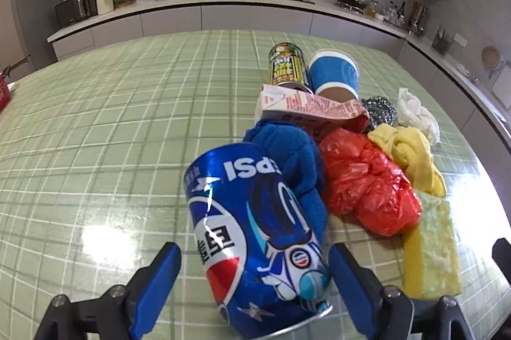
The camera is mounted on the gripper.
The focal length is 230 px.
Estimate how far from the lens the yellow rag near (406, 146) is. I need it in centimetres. About 17.4 centimetres.
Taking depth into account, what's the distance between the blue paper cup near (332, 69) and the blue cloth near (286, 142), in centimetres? About 14.4 centimetres.
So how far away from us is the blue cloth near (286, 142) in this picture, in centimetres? About 15.1 centimetres.
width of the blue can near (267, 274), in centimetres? About 5.7 centimetres.
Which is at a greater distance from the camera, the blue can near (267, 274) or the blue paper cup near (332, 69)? The blue paper cup.
